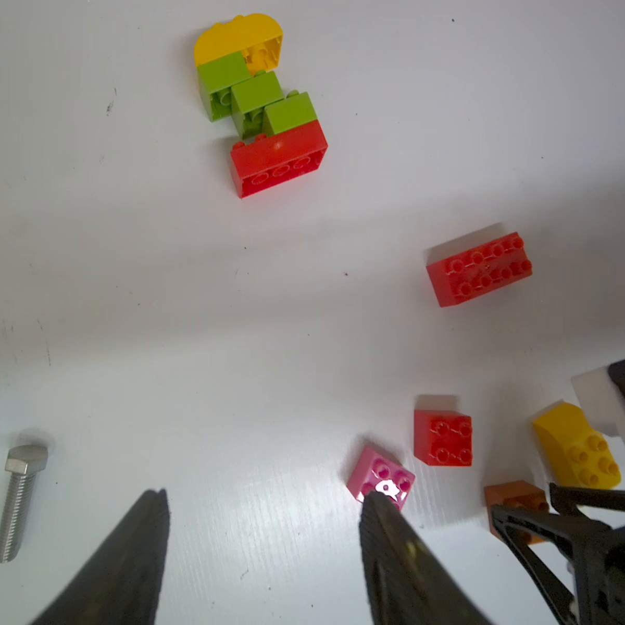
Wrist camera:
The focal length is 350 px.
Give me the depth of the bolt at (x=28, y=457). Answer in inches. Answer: 9 inches.
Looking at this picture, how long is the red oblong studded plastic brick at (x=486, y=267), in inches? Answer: 3 inches.
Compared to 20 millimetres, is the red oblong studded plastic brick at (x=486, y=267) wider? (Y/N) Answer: Y.
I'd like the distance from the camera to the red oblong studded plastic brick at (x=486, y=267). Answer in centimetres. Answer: 25 centimetres.
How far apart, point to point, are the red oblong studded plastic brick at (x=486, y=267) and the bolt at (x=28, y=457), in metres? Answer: 0.33 metres.
